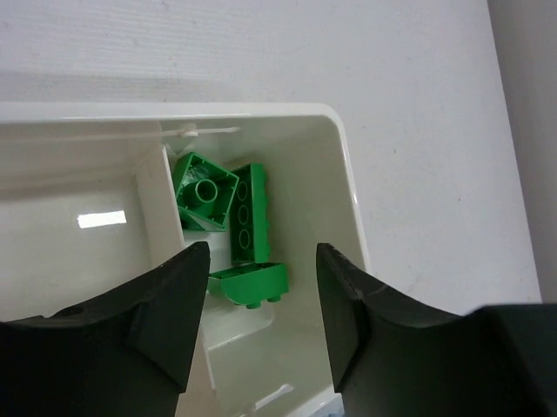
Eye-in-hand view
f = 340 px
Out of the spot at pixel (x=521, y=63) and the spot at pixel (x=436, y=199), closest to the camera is the spot at pixel (x=436, y=199).
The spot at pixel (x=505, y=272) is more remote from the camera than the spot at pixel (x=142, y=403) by 38 centimeters.
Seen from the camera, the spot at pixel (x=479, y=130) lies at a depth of 46 centimeters.
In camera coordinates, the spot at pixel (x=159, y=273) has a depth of 11 centimeters.
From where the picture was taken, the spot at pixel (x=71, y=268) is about 18 centimeters away.
